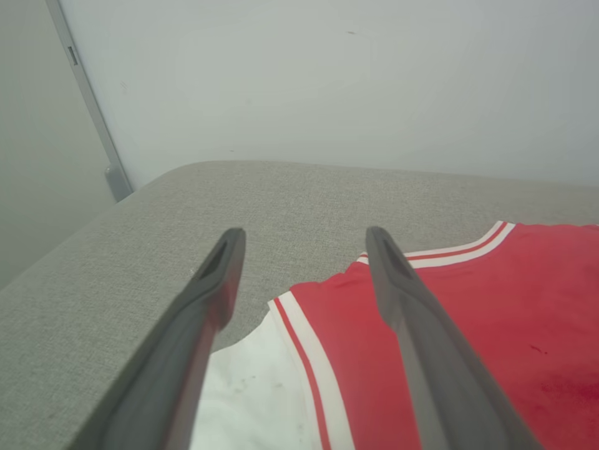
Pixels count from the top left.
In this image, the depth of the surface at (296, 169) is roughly 450 millimeters.
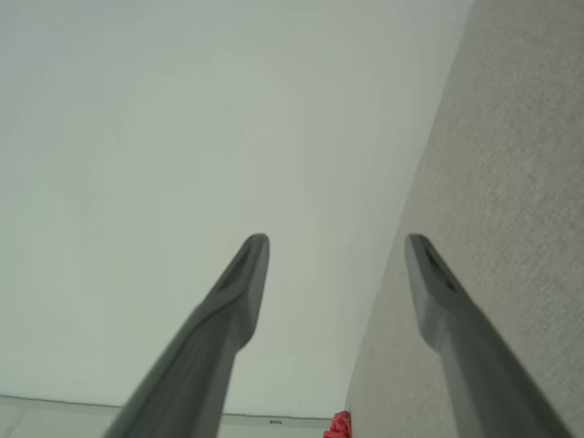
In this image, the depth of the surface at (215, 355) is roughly 75 millimeters.
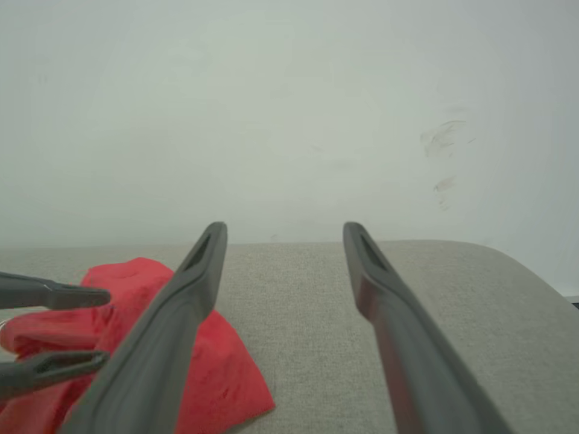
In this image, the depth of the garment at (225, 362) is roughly 195 millimeters.
